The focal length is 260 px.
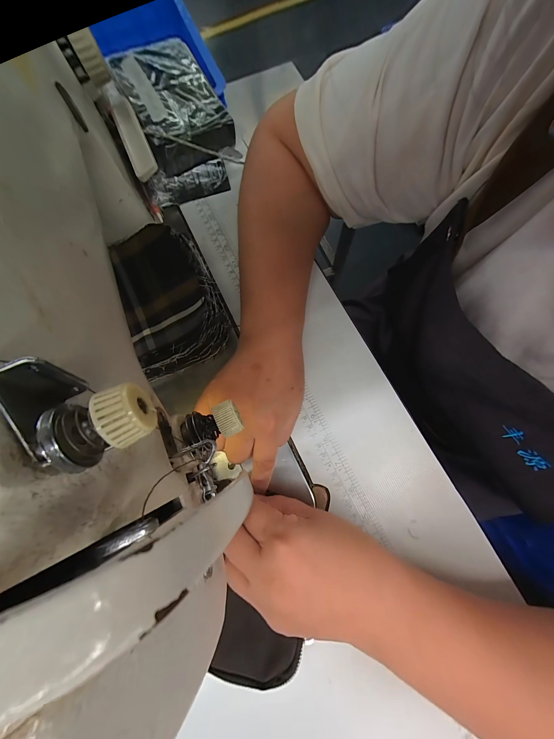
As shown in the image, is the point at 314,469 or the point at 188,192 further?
the point at 188,192

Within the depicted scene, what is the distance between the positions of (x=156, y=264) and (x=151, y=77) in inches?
9.08

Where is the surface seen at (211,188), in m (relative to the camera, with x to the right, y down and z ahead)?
(-0.084, -0.232, 0.334)

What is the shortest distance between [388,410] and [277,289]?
164 millimetres

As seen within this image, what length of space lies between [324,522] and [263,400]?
0.101 m

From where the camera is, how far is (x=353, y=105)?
202 millimetres

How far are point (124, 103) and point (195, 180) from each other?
0.310 ft

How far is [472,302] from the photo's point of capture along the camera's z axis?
21.2 centimetres

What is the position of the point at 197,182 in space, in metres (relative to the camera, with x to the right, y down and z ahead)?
(-0.099, -0.233, 0.324)

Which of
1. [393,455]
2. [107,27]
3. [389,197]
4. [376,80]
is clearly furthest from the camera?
[107,27]

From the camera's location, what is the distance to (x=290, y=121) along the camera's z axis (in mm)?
233

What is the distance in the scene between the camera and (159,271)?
9.84 inches

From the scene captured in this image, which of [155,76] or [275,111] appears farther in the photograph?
[155,76]

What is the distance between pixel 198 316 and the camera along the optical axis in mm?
231

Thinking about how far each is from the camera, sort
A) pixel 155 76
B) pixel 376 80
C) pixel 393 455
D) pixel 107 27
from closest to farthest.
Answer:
pixel 376 80 → pixel 393 455 → pixel 155 76 → pixel 107 27

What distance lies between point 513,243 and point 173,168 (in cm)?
34.0

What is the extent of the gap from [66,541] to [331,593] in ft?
0.537

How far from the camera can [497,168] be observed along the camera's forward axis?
15.7 centimetres

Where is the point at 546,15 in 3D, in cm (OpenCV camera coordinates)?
(12.6, -16.6, 12.2)

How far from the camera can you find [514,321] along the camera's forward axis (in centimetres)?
20.1

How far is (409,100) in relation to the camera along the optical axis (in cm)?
17.5

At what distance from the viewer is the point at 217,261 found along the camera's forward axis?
0.315 metres

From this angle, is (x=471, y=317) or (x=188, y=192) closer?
(x=471, y=317)
